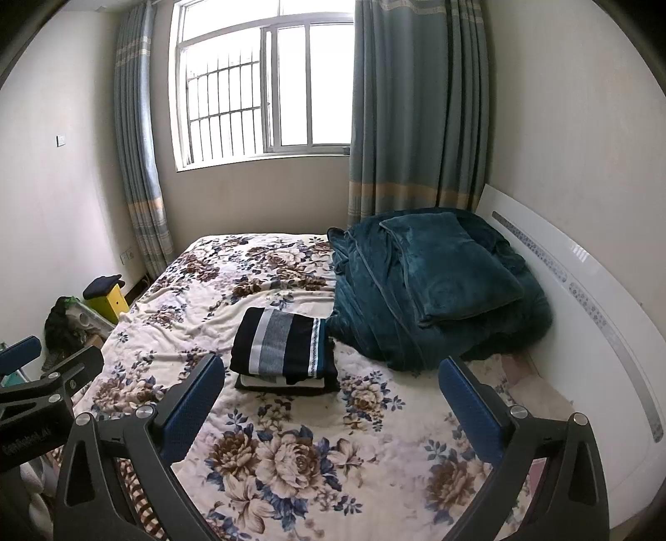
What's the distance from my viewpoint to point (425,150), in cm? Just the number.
136.2
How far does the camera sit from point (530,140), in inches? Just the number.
33.8
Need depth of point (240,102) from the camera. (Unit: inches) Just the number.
60.4
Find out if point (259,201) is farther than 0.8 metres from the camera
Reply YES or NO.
YES
